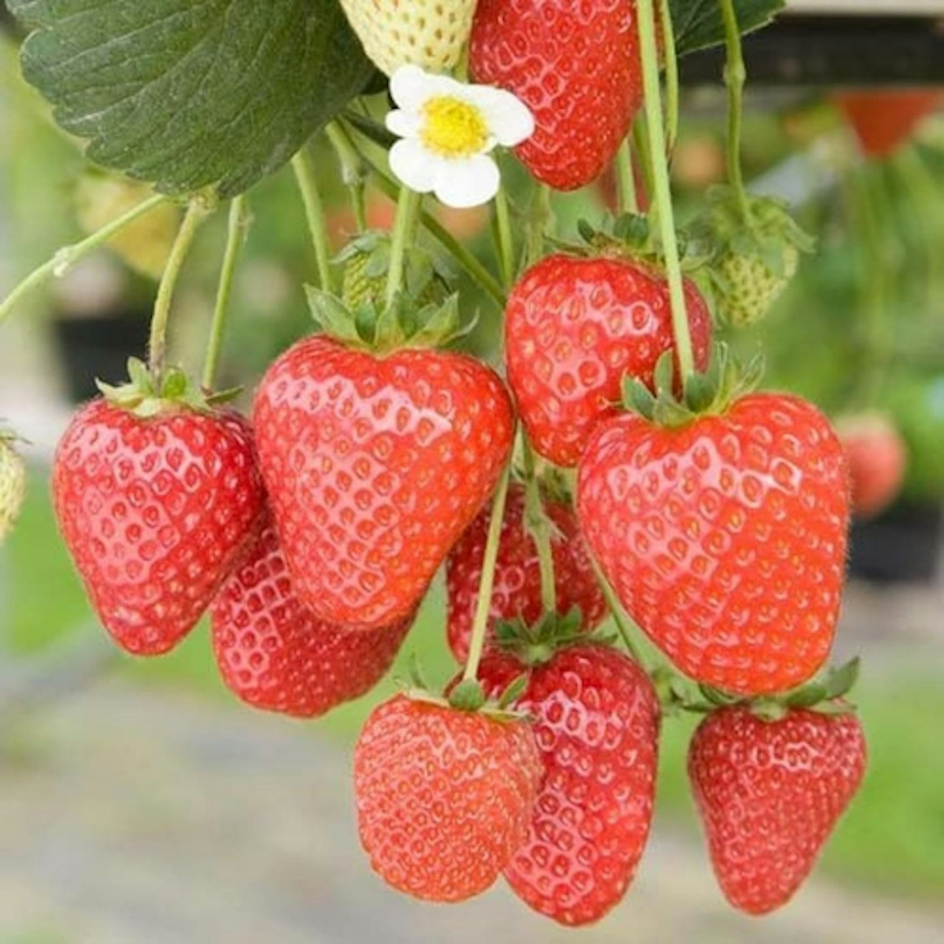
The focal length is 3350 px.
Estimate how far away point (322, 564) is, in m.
0.530
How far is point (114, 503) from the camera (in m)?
0.553
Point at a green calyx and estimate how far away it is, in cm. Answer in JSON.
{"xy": [790, 699], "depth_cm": 59.4}
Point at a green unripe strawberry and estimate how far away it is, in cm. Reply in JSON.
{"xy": [377, 271], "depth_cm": 56.7}
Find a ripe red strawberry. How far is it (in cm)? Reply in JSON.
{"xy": [724, 538], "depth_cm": 49.8}
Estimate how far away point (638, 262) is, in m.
0.522
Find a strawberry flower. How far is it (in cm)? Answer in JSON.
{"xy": [452, 135], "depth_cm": 50.7}
